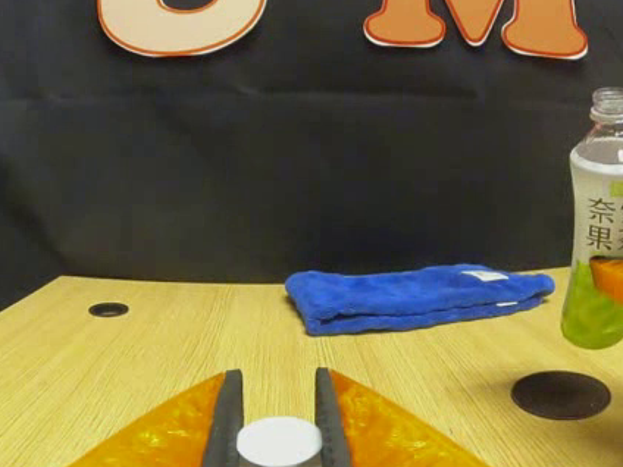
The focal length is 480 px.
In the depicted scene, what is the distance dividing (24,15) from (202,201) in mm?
469

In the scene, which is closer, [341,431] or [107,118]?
[341,431]

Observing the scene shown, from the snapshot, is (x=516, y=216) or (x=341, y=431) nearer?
(x=341, y=431)

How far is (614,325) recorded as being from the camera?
0.943ft

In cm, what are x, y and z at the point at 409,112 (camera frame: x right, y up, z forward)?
(14.8, 20.1, 66.6)

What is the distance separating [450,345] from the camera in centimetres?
52.1

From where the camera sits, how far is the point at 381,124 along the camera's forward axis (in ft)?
2.203

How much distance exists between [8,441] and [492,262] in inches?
28.14

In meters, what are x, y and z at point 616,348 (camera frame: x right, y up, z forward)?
(0.347, -0.160, 0.442)

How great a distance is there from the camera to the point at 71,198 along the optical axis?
26.87 inches

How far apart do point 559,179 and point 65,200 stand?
31.52 inches

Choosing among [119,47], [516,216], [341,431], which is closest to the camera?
[341,431]

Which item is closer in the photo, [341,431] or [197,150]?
[341,431]

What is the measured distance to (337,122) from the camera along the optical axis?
669mm

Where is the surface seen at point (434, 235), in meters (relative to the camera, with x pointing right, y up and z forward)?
(0.194, -0.007, 0.727)

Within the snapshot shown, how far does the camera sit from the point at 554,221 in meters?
0.712

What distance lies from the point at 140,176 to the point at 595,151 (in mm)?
616

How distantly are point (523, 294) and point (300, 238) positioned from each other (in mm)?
348

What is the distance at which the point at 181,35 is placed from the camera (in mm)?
627

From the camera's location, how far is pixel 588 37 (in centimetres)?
60.0

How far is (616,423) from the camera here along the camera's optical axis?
0.308 metres

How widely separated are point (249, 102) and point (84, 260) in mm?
401

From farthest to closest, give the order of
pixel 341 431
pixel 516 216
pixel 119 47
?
pixel 516 216 > pixel 119 47 > pixel 341 431
